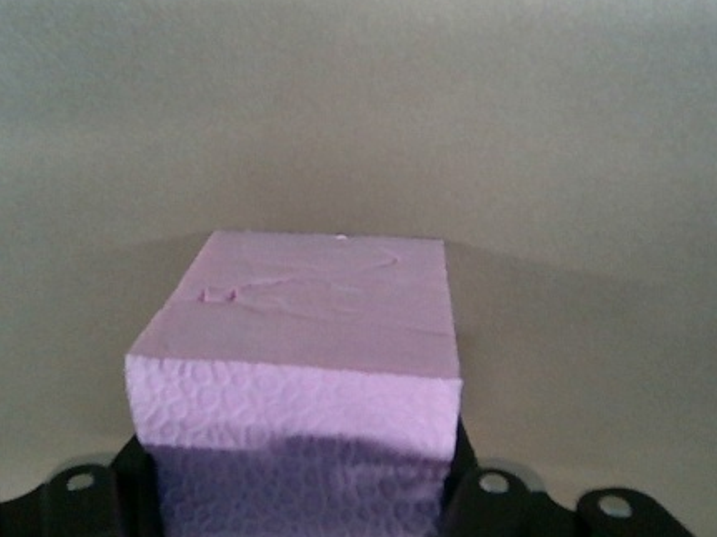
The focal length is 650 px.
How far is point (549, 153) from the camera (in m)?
0.16
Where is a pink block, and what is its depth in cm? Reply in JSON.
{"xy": [295, 383], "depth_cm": 11.3}
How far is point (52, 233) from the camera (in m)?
0.18
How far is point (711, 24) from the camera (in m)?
0.15
